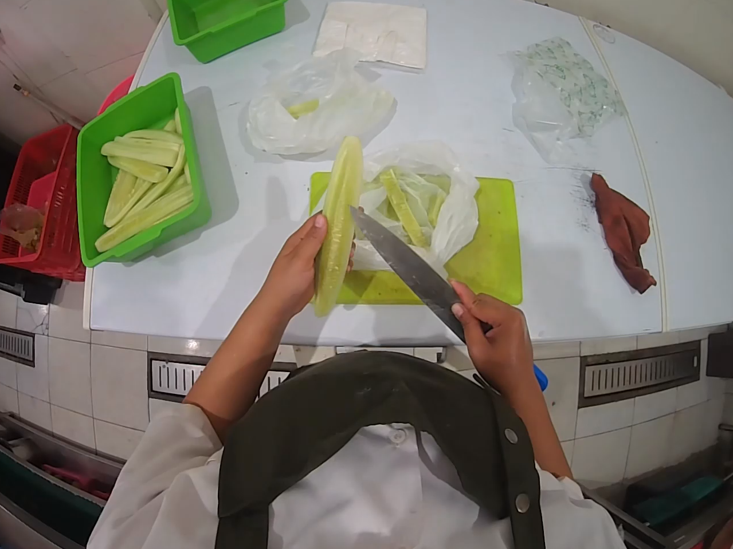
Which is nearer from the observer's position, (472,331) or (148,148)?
(472,331)

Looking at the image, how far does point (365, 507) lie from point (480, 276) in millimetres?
403

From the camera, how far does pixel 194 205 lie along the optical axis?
1.424 feet

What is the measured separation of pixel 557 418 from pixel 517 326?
1.422 metres

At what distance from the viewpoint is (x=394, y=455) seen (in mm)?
214

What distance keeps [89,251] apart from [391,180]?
0.493 m

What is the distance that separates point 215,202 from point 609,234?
685 mm

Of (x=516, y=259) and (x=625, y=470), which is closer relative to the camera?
(x=516, y=259)

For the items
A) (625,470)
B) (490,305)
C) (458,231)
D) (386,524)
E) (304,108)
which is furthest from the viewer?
(625,470)

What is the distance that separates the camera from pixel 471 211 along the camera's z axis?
48.5cm

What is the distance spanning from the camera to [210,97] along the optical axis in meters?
0.574

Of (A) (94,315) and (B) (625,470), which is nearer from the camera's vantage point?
(A) (94,315)

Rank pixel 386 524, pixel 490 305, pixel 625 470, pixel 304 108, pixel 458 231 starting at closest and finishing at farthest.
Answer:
pixel 386 524 < pixel 490 305 < pixel 458 231 < pixel 304 108 < pixel 625 470

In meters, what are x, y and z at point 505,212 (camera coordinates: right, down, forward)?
(0.222, -0.099, 0.528)

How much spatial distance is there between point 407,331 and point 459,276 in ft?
0.369

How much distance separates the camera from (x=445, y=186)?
20.85 inches

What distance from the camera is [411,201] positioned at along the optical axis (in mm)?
518

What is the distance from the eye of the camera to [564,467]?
0.336m

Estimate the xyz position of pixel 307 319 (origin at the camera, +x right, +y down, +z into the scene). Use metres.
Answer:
(-0.086, 0.066, 0.513)

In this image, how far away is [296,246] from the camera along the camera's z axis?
35.4cm

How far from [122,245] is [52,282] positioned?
1.683 meters

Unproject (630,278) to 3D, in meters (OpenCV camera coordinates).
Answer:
(0.479, 0.005, 0.508)

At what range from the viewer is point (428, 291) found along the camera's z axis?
370 millimetres
